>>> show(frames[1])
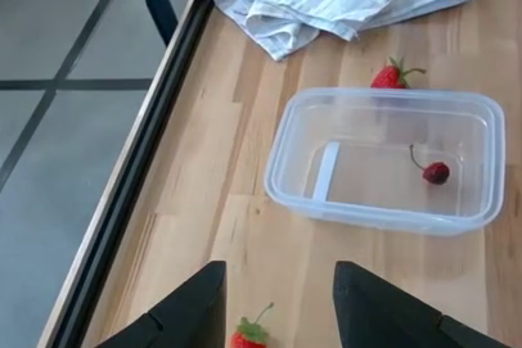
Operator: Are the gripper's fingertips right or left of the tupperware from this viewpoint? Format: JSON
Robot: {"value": "left"}
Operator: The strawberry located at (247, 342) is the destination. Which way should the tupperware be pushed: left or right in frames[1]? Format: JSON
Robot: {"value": "left"}
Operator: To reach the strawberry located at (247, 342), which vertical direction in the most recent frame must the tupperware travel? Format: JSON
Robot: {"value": "down"}
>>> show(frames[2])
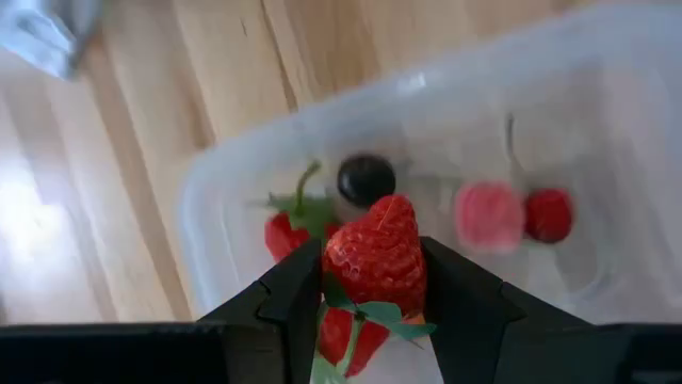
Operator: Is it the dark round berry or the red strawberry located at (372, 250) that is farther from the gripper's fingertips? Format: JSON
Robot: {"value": "dark round berry"}
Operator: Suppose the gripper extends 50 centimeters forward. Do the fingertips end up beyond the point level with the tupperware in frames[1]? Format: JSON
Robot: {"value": true}
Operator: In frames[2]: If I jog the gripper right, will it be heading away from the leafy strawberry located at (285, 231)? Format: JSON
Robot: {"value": true}
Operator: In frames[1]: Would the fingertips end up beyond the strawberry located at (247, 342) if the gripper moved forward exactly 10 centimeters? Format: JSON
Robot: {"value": false}
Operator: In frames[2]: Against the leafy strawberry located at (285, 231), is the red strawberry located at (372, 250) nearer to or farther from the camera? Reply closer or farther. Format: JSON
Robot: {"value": "closer"}
